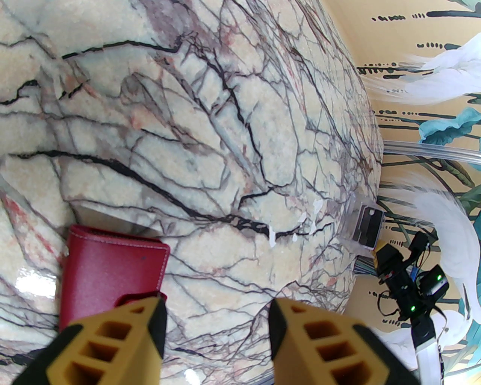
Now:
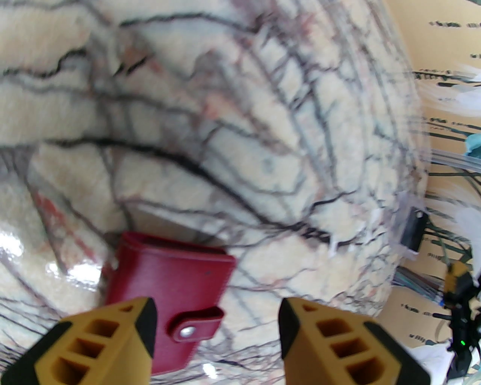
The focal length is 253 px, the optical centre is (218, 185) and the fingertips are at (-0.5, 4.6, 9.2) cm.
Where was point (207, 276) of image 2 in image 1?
[143, 261]
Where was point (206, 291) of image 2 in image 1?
[145, 275]
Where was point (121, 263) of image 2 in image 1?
[70, 251]
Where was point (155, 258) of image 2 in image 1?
[95, 243]
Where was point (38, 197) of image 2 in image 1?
[6, 200]
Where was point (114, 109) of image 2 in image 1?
[60, 126]
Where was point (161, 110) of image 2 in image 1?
[96, 125]
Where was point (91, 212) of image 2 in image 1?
[46, 210]
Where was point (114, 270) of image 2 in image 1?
[66, 258]
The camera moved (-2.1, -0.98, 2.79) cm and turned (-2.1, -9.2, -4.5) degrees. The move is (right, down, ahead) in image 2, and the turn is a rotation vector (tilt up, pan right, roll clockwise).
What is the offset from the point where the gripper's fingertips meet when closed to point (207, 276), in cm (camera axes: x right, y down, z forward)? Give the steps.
Same point in image 1: (143, 261)
Lens distortion: small
Without the rotation = (143, 261) rotated by (2.1, 9.2, 4.5) degrees = (181, 244)
Shift in y = 244 - 276 = -32 px
Pixels from centre = 244 - 185 = 59 px
Depth = (focal length * move down - pixels from centre * move ahead) / shift = (253 * (-0.98) - 59 * 2.79) / (-32) = (-247.94 - 164.61) / (-32) = -412.55 / (-32) = 12.9 cm
Right of the camera ≈ -0.6 cm
Down from the camera ≈ 4.9 cm
Offset = (right, down, depth) - fingertips = (-0.6, 4.9, 12.9) - (-0.5, 4.6, 9.2) = (-0.1, 0.3, 3.7) cm
Between the fingers? no
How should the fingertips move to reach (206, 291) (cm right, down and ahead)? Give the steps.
Same point in image 1: (145, 275)
Lens distortion: small
Without the rotation = (145, 275) rotated by (2.1, 9.2, 4.5) degrees = (182, 258)
Shift in y = 258 - 291 = -33 px
Pixels from centre = 258 - 185 = 73 px
Depth = (focal length * move down - pixels from centre * move ahead) / shift = (253 * (-0.98) - 73 * 2.79) / (-33) = (-247.94 - 203.67) / (-33) = -451.61 / (-33) = 13.7 cm
Right of the camera ≈ -0.7 cm
Down from the camera ≈ 6.2 cm
Offset = (right, down, depth) - fingertips = (-0.7, 6.2, 13.7) - (-0.5, 4.6, 9.2) = (-0.2, 1.6, 4.5) cm
Between the fingers? no
